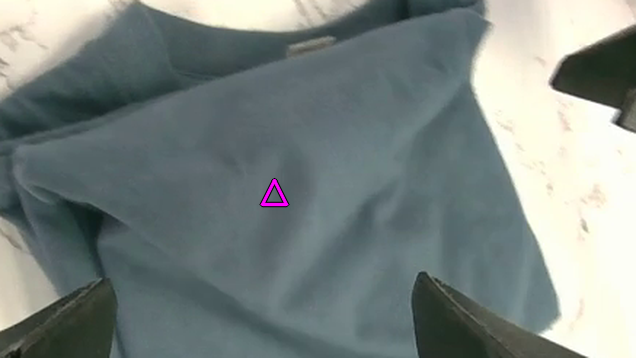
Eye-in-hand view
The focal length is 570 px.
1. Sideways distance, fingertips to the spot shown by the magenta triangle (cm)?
0.4 cm to the right or so.
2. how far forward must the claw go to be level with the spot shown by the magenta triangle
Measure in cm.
I'd say 5.8 cm.
